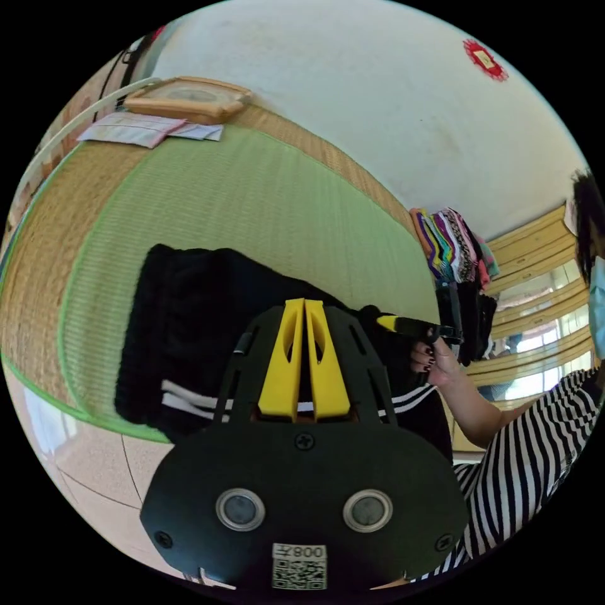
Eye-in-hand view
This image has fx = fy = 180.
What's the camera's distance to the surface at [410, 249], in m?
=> 0.850 m
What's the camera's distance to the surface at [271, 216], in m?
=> 0.370 m
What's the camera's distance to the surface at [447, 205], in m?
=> 1.009 m
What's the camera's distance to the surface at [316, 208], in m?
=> 0.471 m
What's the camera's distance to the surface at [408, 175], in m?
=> 0.850 m
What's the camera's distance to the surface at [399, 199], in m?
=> 1.053 m
